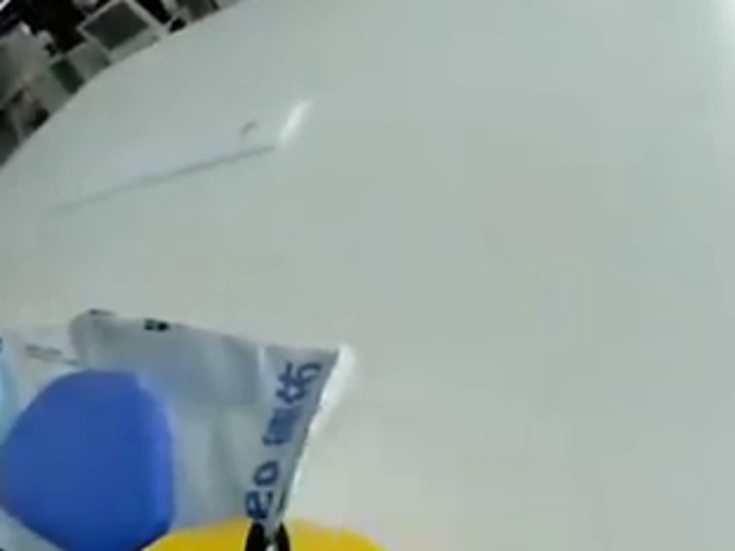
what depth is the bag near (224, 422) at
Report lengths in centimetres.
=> about 14.6cm
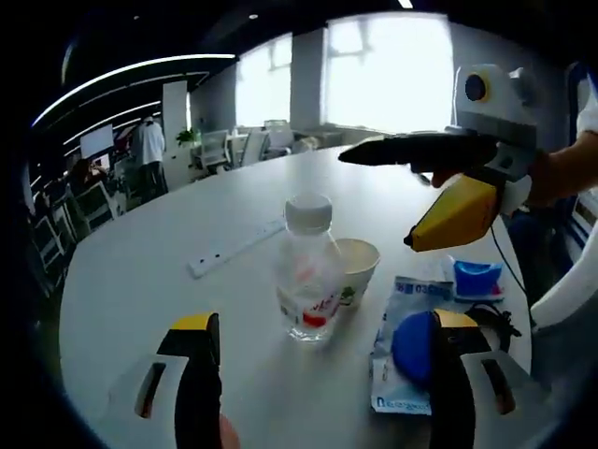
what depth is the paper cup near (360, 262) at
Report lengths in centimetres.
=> about 24.2cm
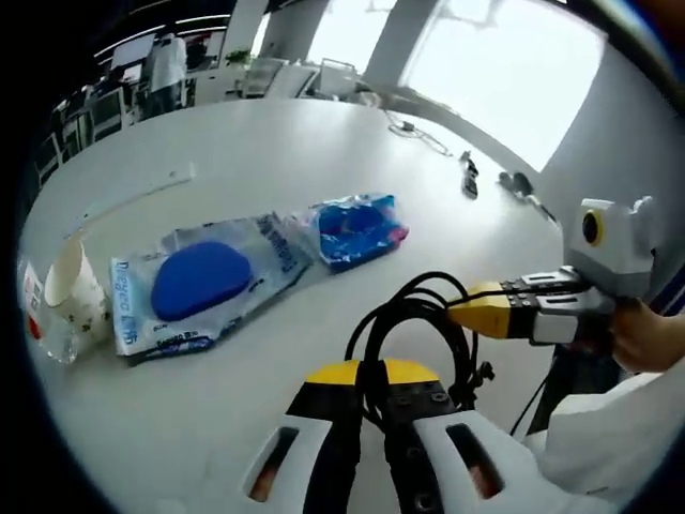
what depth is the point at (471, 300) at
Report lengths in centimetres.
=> about 15.4cm
